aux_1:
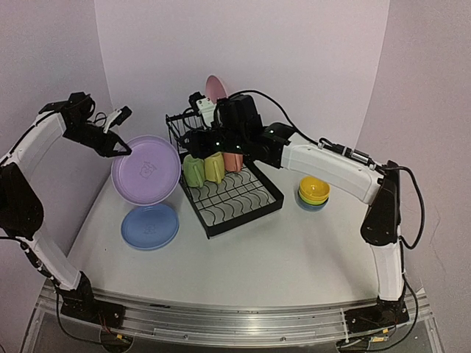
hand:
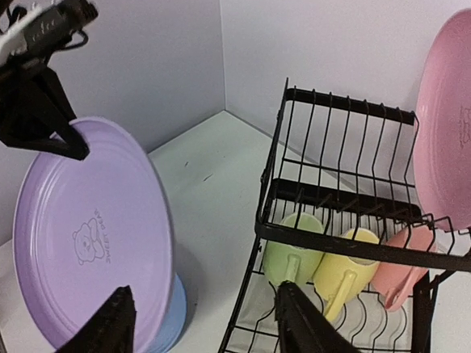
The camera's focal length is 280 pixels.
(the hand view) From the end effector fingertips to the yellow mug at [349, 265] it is 10.5 inches.
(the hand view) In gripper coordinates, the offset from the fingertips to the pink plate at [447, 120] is 10.2 inches to the right, 1.2 inches up and 5.9 inches forward.
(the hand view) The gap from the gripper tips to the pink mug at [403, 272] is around 13.4 inches.
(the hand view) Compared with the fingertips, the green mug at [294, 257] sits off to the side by 4.1 inches to the right.
